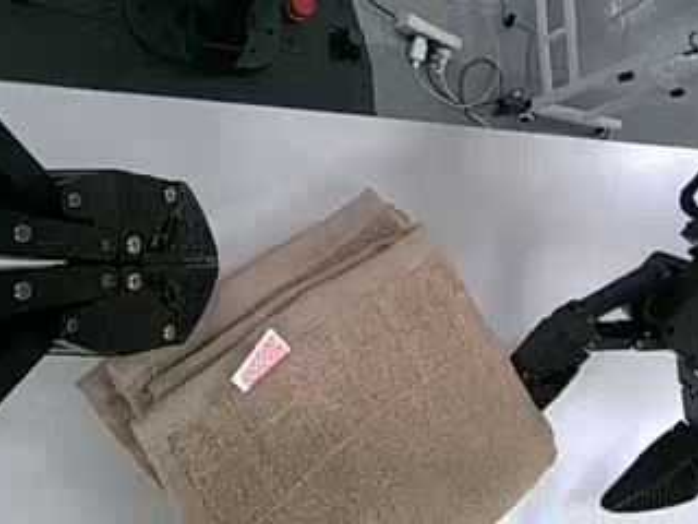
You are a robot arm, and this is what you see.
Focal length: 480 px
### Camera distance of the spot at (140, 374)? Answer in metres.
about 0.20 m

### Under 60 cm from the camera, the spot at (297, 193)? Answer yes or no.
yes

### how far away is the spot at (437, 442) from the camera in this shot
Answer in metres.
about 0.24 m

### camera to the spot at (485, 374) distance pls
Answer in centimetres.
about 25 cm

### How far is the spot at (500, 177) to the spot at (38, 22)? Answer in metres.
about 0.62 m

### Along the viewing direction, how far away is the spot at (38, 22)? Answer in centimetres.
about 62 cm

